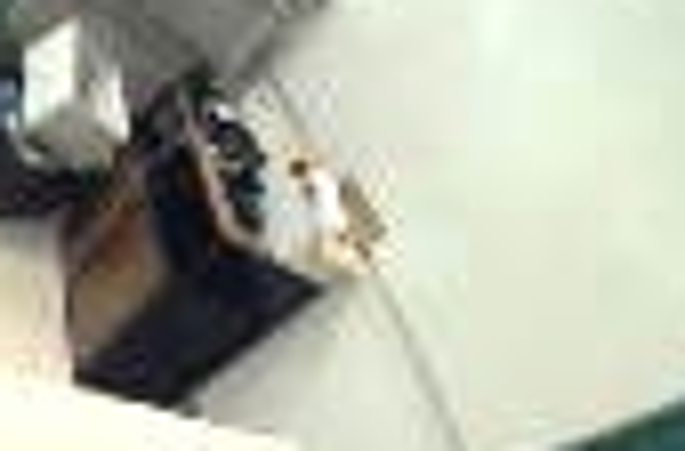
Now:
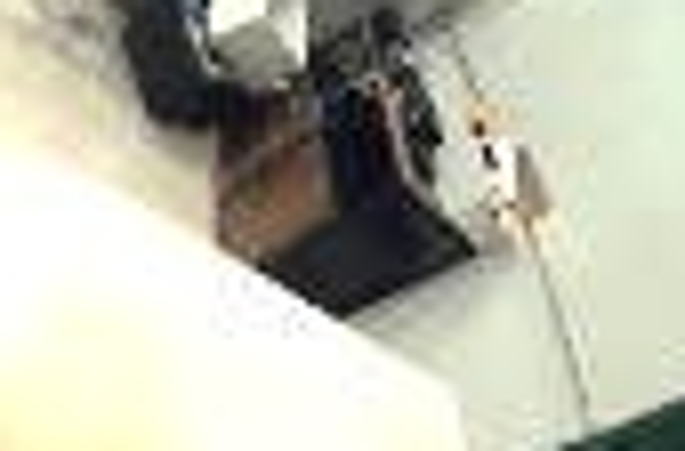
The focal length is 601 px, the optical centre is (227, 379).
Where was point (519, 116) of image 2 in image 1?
[340, 149]
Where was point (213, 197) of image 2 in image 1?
[60, 281]
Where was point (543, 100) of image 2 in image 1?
[361, 129]
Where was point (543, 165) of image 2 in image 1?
[370, 193]
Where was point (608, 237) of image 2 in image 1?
[446, 253]
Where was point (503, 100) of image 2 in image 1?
[323, 136]
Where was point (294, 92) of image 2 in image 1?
[117, 165]
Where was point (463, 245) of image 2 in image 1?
[303, 286]
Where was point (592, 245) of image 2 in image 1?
[431, 263]
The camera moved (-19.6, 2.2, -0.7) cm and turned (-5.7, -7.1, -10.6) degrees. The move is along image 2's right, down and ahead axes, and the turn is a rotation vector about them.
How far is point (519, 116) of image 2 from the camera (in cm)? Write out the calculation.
Match in image 1: (340, 149)
Lens distortion: too large to triangulate
Depth ≈ 176.2 cm
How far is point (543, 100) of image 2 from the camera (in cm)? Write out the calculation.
Match in image 1: (361, 129)
Lens distortion: too large to triangulate
Depth ≈ 170.2 cm
